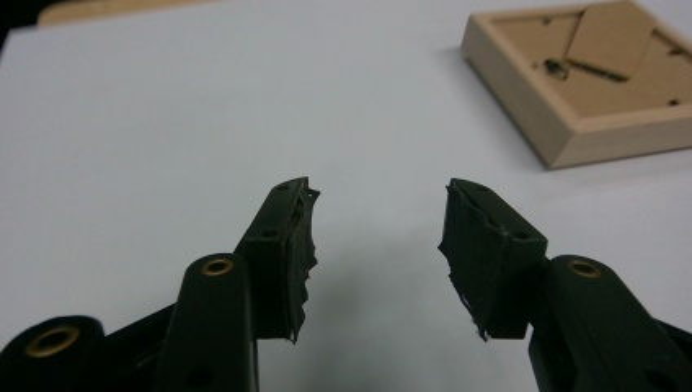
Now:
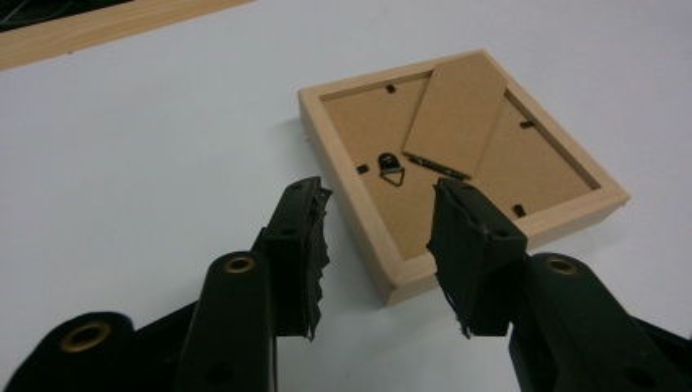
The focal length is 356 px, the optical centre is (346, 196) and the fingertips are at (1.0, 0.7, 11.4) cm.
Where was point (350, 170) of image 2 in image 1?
[525, 67]
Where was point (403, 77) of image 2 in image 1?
[559, 13]
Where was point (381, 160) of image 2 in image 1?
[546, 64]
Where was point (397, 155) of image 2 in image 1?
[559, 62]
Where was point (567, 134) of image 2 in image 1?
out of view
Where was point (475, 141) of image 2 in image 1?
[631, 55]
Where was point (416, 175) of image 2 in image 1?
[579, 75]
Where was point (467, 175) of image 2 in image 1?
[624, 77]
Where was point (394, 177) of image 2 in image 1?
[558, 75]
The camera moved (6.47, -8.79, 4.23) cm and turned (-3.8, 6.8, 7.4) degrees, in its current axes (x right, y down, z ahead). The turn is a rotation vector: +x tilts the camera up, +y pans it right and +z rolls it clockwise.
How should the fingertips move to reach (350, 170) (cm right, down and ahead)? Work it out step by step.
In image 1: (525, 67)
Lens distortion: small
With the camera's turn undone = (525, 67) rotated by (3.8, -6.8, -7.4) degrees = (460, 28)
Shift in y = 28 - 170 = -142 px
Pixels from centre = 28 - 196 = -168 px
Depth = (focal length × move down - pixels from centre × move ahead) / shift = (356 × (-8.79) - (-168) × 4.23) / (-142) = (-3129.24 - (-710.64)) / (-142) = -2418.6 / (-142) = 17.0 cm
Right of the camera = (x - centre x) × depth / focal length = (350 - 346) × 17.0 / 356 = 0.2 cm
Down from the camera = (y - centre y) × depth / focal length = (170 - 196) × 17.0 / 356 = -1.2 cm
From the fingertips = (right, down, depth) - fingertips = (0.2, -1.2, 17.0) - (1.0, 0.7, 11.4) = (-0.8, -1.9, 5.6) cm
Would the fingertips close on that exact spot? no
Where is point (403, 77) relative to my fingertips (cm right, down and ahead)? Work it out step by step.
In image 1: (559, 13)
Lens distortion: small
With the camera's turn undone = (559, 13) rotated by (3.8, -6.8, -7.4) degrees = (486, -29)
Shift in y = -29 - 77 = -106 px
Pixels from centre = -29 - 196 = -225 px
Depth = (focal length × move down - pixels from centre × move ahead) / shift = (356 × (-8.79) - (-225) × 4.23) / (-106) = (-3129.24 - (-951.75)) / (-106) = -2177.49 / (-106) = 20.5 cm
Right of the camera = (x - centre x) × depth / focal length = (403 - 346) × 20.5 / 356 = 3.3 cm
Down from the camera = (y - centre y) × depth / focal length = (77 - 196) × 20.5 / 356 = -6.9 cm
From the fingertips = (right, down, depth) - fingertips = (3.3, -6.9, 20.5) - (1.0, 0.7, 11.4) = (2.3, -7.6, 9.1) cm
Would the fingertips close on that exact spot? no
